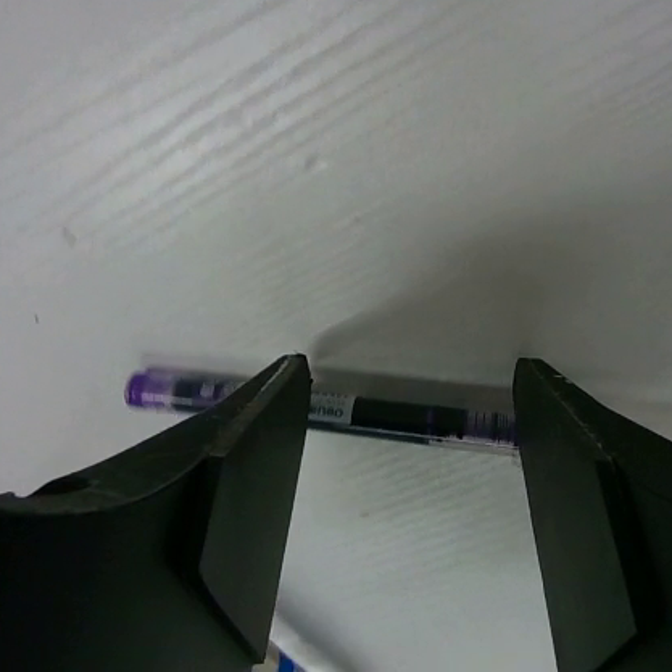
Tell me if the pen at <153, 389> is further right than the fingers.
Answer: no
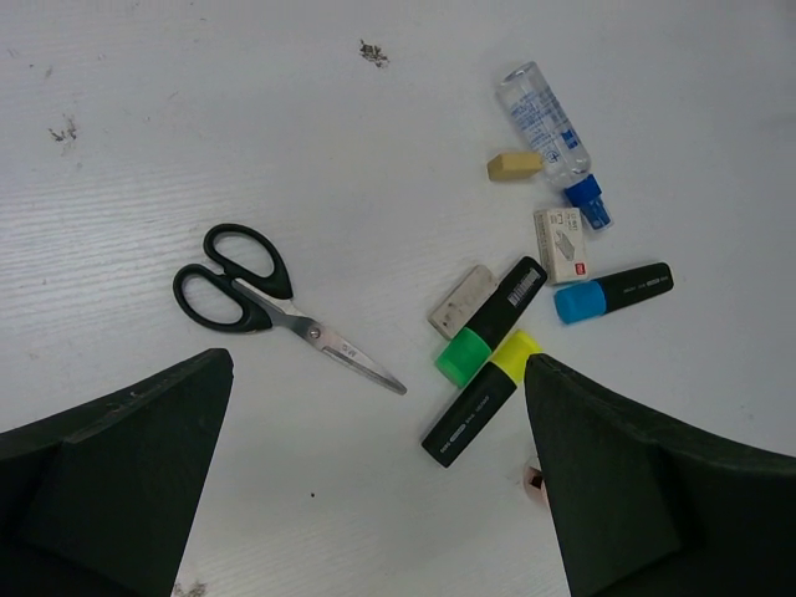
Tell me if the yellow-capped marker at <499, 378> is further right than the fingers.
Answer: yes
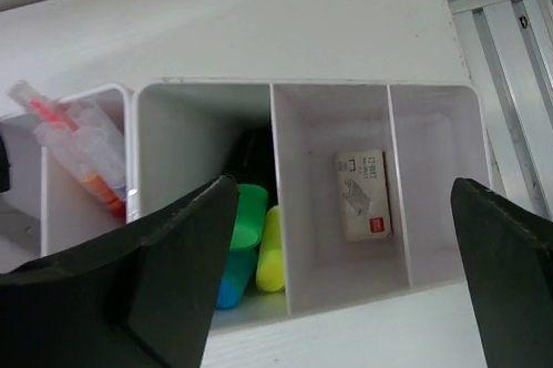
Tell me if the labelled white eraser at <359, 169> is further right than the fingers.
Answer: yes
